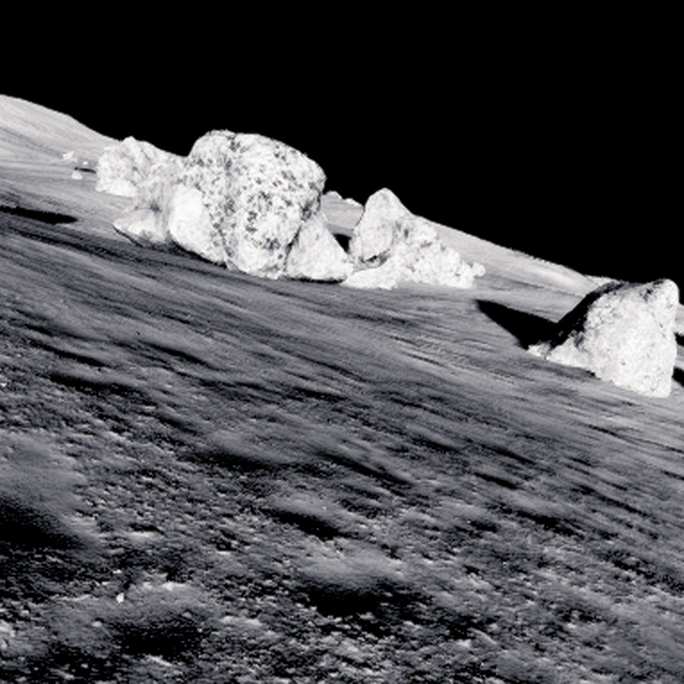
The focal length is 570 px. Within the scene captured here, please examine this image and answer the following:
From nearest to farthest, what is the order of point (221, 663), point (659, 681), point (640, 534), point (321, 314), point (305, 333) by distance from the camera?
point (221, 663), point (659, 681), point (640, 534), point (305, 333), point (321, 314)

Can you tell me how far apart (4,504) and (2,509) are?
72 mm

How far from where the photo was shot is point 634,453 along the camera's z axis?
13.9m

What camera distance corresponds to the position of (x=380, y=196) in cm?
5195

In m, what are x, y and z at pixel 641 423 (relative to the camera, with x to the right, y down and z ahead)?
(9.55, 2.62, 18.34)

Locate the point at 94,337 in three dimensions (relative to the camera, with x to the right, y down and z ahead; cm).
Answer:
(-371, -6, 850)

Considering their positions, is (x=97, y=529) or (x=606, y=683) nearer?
(x=97, y=529)

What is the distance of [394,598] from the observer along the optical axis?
4.15 m

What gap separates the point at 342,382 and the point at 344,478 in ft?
17.0

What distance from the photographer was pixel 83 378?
6.59 meters

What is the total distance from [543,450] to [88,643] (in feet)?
32.9

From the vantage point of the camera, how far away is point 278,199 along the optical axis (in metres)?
30.2

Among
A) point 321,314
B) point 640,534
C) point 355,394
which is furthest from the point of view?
point 321,314

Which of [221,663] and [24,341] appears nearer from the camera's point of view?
[221,663]

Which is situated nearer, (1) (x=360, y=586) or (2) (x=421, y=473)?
(1) (x=360, y=586)

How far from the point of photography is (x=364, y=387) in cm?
1148

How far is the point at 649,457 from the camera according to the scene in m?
14.0

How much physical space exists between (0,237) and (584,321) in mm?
22044

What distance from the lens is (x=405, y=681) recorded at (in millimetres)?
3281

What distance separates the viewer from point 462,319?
3236cm

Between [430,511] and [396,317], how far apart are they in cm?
2137

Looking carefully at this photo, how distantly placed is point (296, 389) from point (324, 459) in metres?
2.99

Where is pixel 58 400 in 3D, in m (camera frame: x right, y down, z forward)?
(-2.86, 0.59, 5.70)
